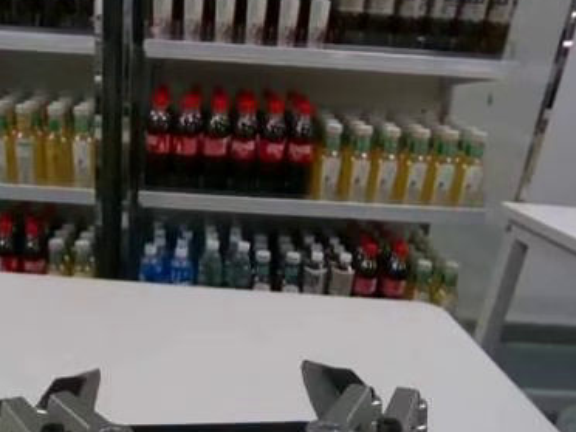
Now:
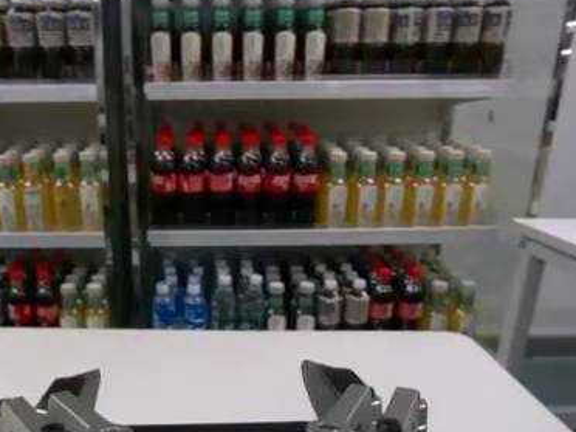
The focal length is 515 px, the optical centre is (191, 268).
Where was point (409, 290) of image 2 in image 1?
[394, 267]
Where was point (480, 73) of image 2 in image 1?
[483, 53]
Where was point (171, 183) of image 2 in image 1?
[164, 144]
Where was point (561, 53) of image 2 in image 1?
[563, 42]
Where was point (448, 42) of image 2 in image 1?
[453, 19]
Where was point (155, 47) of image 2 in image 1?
[157, 2]
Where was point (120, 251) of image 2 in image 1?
[110, 210]
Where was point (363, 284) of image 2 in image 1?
[349, 258]
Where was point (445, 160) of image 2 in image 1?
[440, 139]
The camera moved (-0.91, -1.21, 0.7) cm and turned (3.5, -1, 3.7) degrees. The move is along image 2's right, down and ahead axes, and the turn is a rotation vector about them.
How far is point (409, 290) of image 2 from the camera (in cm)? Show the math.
Match in image 1: (394, 267)
Lens distortion: small
With the camera's turn undone = (394, 267) rotated by (-3.5, 1, -3.7) degrees = (405, 285)
Shift in y = 285 − 290 = -5 px, too small to triangulate
Estimated depth ≈ 132.5 cm
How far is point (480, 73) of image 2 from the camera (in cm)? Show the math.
Match in image 1: (483, 53)
Lens distortion: small
With the camera's turn undone = (483, 53) rotated by (-3.5, 1, -3.7) degrees = (474, 69)
Shift in x = 474 − 480 = -6 px, too small to triangulate
Estimated depth ≈ 123.7 cm
